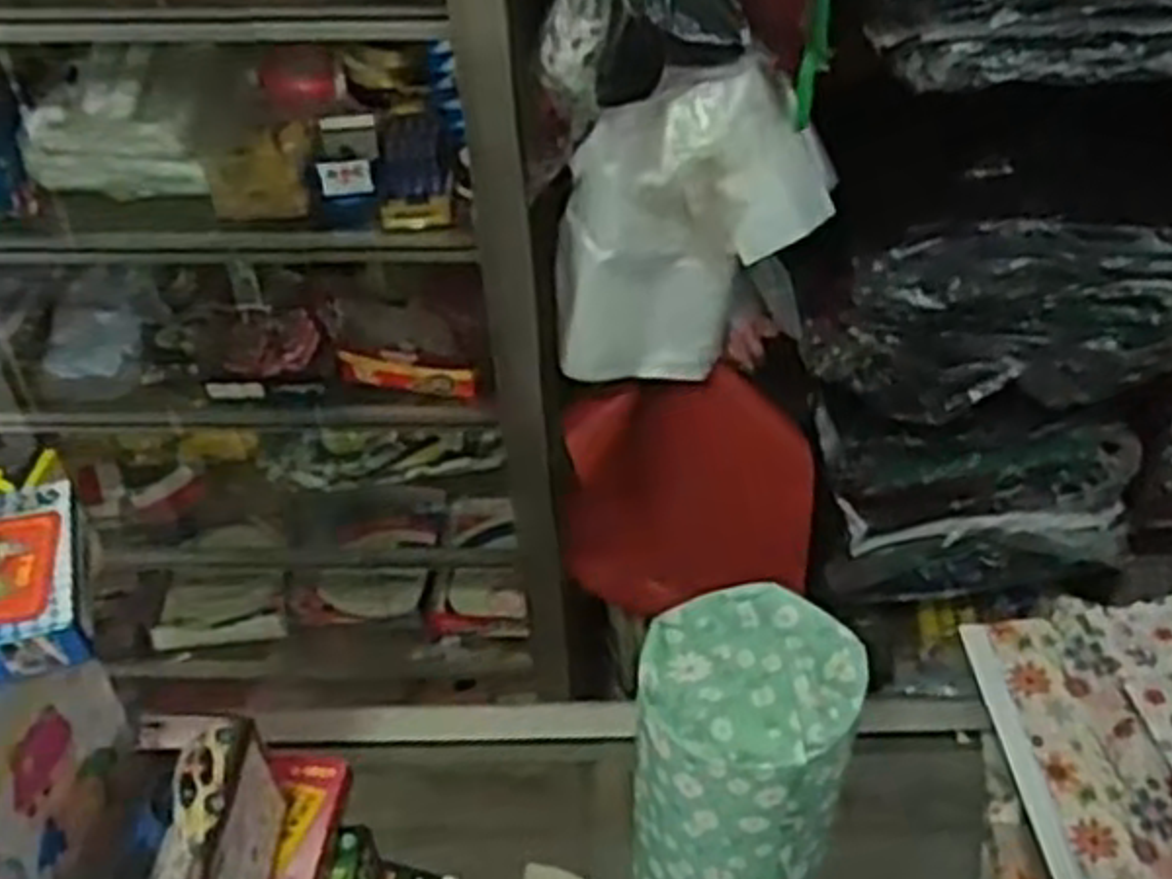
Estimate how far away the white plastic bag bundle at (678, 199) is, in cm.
117.0
